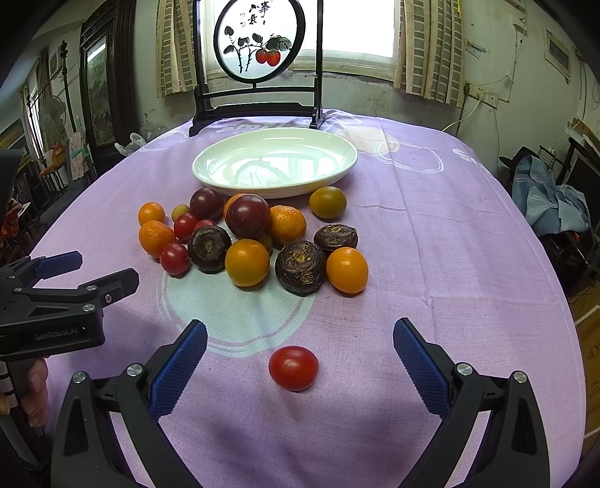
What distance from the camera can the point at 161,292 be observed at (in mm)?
188

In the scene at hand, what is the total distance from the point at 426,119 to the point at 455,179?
2.795ft

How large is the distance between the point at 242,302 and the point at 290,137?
347 mm

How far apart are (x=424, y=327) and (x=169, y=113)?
167.8 cm

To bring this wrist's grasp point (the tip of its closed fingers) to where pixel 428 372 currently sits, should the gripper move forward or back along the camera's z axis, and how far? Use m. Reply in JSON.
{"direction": "back", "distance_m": 0.058}

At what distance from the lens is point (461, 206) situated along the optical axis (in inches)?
11.26

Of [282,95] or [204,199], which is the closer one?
[204,199]

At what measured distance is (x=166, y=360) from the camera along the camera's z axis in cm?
7.1

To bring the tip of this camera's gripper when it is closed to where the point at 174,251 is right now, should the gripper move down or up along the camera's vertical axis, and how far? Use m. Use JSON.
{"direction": "up", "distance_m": 0.040}

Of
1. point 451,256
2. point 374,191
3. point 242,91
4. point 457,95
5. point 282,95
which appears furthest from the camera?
point 282,95

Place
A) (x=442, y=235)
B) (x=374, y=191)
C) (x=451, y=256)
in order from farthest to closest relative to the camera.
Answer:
1. (x=374, y=191)
2. (x=442, y=235)
3. (x=451, y=256)

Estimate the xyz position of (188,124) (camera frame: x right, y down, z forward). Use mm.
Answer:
(-351, -408, 575)

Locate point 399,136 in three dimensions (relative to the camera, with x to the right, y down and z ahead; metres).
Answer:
(0.236, -0.285, 0.465)

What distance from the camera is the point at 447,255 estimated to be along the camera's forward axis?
22.1 cm

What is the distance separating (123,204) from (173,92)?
3.236 feet

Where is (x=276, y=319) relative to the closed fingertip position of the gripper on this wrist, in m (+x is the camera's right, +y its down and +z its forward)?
(-0.020, 0.014, 0.047)

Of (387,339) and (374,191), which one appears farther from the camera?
(374,191)

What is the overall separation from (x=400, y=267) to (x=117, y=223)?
383mm

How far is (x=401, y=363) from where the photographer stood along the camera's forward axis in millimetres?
146

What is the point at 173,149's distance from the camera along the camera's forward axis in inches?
17.17

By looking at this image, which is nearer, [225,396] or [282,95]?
[225,396]

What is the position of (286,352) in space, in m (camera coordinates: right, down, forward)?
(-0.009, 0.060, 0.134)

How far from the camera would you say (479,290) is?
0.607ft

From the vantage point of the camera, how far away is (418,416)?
116 mm

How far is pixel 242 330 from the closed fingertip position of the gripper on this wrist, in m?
0.06

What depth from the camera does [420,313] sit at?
17.5 cm

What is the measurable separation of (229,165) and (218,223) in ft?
0.50
